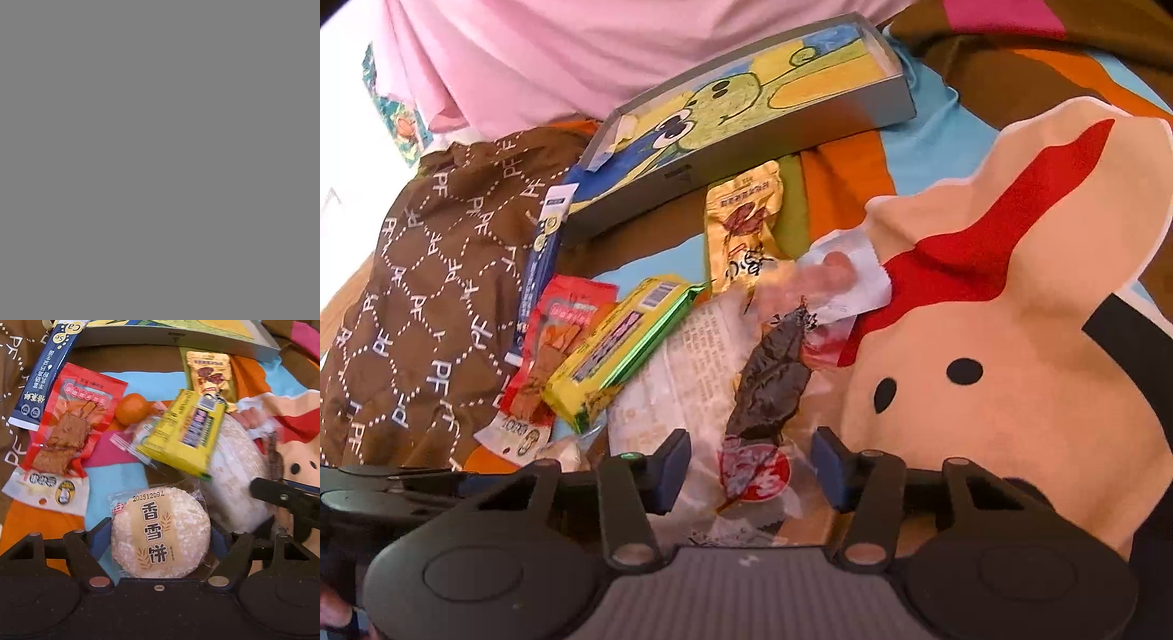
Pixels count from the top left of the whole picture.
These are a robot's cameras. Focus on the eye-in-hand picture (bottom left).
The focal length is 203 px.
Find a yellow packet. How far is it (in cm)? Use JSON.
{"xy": [184, 434], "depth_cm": 15.9}
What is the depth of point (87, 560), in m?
0.073
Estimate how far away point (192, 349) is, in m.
0.252
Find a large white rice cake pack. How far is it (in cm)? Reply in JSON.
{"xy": [236, 472], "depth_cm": 17.1}
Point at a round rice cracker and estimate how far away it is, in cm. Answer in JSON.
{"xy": [160, 533], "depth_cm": 12.1}
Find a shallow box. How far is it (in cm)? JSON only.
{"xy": [176, 339], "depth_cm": 23.3}
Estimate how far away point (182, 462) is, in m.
0.147
